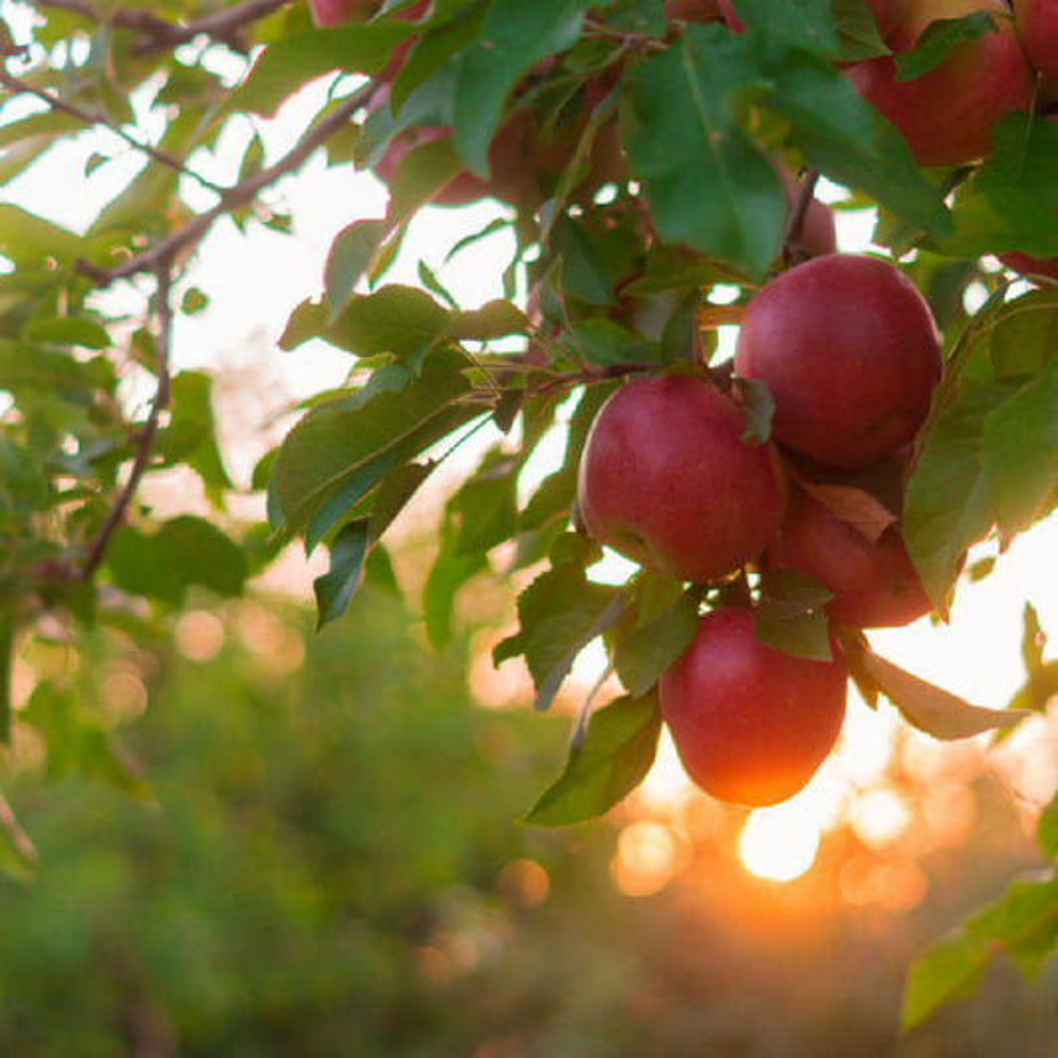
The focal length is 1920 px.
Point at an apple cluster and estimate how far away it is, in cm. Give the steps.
Location: (773, 505)
Endpoints: (713, 794), (824, 255)
Span in pixels = √((824 − 713)² + (794 − 255)²) = 550 px
Real span ≈ 20.4 cm
Depth = focal length × real span ÷ span in pixels = 1920 × 20.4 ÷ 550 = 71.2 cm
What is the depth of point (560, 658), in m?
0.73
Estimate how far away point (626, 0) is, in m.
0.64
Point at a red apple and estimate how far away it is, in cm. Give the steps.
Location: (679, 479)
Endpoints: (600, 409), (759, 552)
Span in pixels = √((759 − 600)² + (552 − 409)²) = 214 px
Real span ≈ 7.8 cm
Depth = focal length × real span ÷ span in pixels = 1920 × 7.8 ÷ 214 = 70.0 cm
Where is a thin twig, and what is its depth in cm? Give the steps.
Location: (147, 425)
Endpoints: (88, 576), (171, 259)
Span in pixels = √((171 − 88)² + (576 − 259)²) = 328 px
Real span ≈ 17.5 cm
Depth = focal length × real span ÷ span in pixels = 1920 × 17.5 ÷ 328 = 102.4 cm
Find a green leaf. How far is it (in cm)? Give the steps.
Location: (703, 149)
Endpoints: (675, 42), (751, 276)
Span in pixels = √((751 − 675)² + (276 − 42)²) = 246 px
Real span ≈ 7.3 cm
Depth = focal length × real span ÷ span in pixels = 1920 × 7.3 ÷ 246 = 57.0 cm
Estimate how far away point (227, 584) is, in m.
1.09
